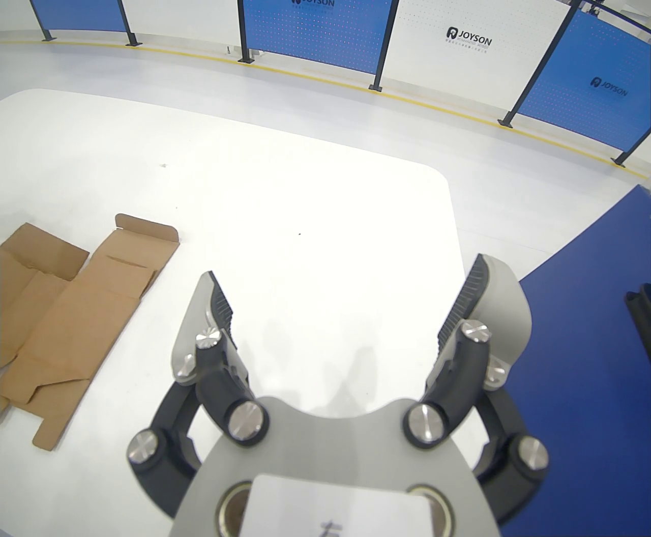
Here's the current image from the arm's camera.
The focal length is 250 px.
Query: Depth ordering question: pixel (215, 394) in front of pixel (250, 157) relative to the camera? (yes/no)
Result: yes
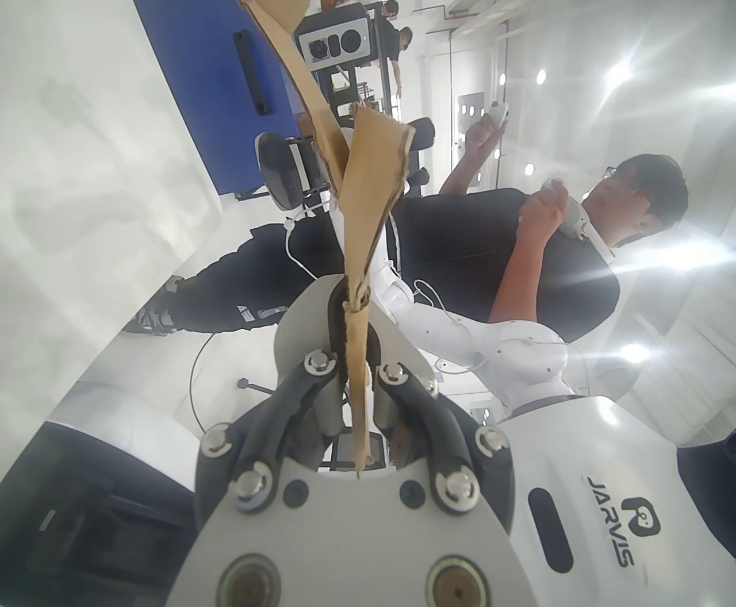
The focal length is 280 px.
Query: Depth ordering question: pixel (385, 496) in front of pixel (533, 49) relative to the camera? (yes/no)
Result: yes
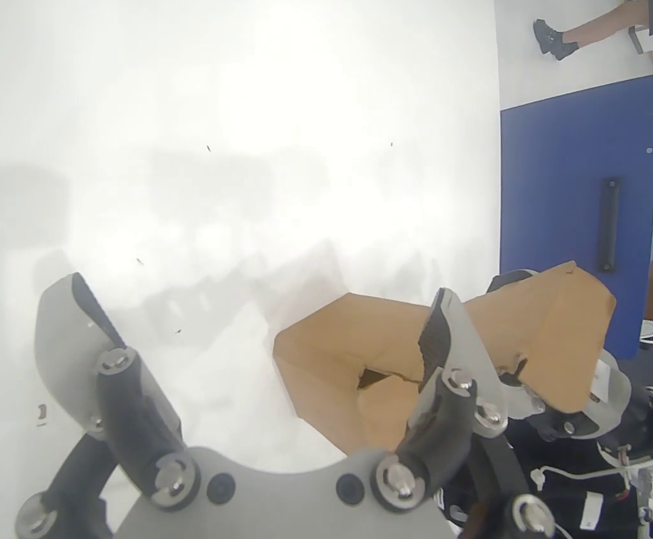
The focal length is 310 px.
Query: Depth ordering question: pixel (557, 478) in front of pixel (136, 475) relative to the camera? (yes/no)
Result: no
